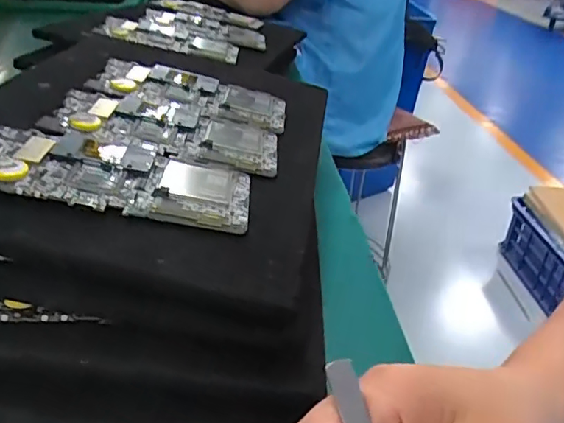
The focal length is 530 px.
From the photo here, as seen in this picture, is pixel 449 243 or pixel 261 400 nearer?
pixel 261 400

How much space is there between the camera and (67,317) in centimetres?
25.6

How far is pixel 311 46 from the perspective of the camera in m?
0.988

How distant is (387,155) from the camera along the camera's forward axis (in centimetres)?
121.4

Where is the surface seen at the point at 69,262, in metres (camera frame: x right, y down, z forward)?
(-0.100, 0.024, 0.250)

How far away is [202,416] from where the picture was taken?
24.7 cm

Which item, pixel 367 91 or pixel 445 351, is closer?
pixel 367 91

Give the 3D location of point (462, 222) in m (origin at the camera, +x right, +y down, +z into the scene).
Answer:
(0.709, 0.045, 2.087)

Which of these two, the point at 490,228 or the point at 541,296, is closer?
the point at 541,296

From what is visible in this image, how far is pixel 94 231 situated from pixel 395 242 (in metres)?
1.931

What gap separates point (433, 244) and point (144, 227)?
1.985 metres

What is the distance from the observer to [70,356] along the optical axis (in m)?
0.250

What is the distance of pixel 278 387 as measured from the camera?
25.0cm

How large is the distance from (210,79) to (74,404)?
0.285 metres

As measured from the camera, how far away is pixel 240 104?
43.1cm

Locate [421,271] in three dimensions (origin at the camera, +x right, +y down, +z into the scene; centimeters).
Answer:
(57.7, 24.8, 219.1)

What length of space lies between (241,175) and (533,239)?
141.1 centimetres

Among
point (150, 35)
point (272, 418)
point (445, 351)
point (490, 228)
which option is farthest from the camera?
point (445, 351)

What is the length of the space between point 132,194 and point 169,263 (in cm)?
5.3

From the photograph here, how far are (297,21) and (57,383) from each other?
861 millimetres

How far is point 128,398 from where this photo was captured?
0.249m

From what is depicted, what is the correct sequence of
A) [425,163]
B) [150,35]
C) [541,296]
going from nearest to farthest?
[150,35]
[541,296]
[425,163]

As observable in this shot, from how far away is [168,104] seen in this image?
40.0cm
